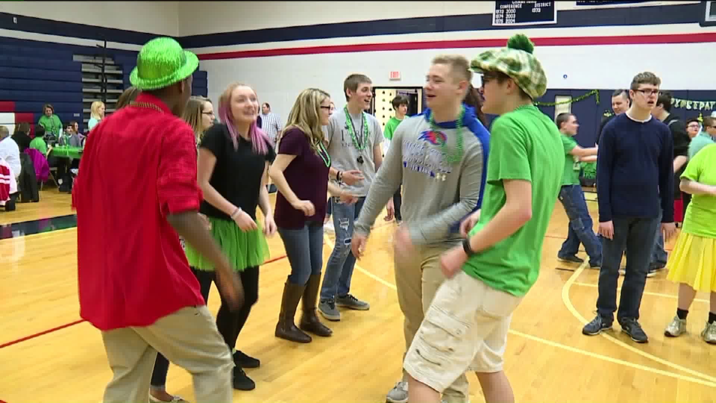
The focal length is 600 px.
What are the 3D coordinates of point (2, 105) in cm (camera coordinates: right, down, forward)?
(-782, -211, 1323)

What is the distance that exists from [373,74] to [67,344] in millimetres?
11910

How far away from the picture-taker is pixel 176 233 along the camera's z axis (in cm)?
205

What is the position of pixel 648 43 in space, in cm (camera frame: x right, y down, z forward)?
(567, -308, 1174)

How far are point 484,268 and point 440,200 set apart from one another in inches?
25.3

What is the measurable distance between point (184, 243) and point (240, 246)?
460 millimetres

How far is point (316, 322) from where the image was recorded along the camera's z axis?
14.1 feet

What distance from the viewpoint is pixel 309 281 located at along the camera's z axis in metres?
4.21

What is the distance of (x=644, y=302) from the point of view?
5188 millimetres

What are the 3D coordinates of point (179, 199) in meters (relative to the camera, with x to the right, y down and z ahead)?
(-0.57, -0.01, 1.93)

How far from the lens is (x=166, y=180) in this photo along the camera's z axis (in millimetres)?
1932

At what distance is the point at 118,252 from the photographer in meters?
2.01

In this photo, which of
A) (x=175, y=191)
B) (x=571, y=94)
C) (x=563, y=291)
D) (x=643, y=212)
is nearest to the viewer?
(x=175, y=191)

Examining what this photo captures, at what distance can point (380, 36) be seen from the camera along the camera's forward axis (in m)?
14.7

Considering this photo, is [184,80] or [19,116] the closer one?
[184,80]

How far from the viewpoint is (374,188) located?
295 cm

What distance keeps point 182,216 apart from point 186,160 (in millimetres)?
186

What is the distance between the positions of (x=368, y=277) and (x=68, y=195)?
8251 mm

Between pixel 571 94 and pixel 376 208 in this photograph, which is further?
pixel 571 94

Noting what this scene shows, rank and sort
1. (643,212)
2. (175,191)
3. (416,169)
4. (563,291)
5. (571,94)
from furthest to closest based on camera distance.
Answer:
(571,94), (563,291), (643,212), (416,169), (175,191)

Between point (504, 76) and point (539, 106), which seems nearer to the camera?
point (504, 76)

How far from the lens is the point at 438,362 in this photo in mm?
2174

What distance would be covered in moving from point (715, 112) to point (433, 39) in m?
6.03
